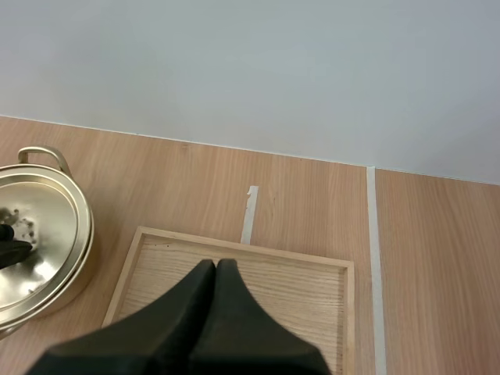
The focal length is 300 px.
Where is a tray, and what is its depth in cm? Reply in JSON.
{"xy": [235, 241], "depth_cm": 38.5}
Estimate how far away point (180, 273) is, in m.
0.355
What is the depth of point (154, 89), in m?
0.370
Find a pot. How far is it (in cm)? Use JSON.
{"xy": [46, 234], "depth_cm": 30.7}
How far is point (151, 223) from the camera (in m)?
0.395
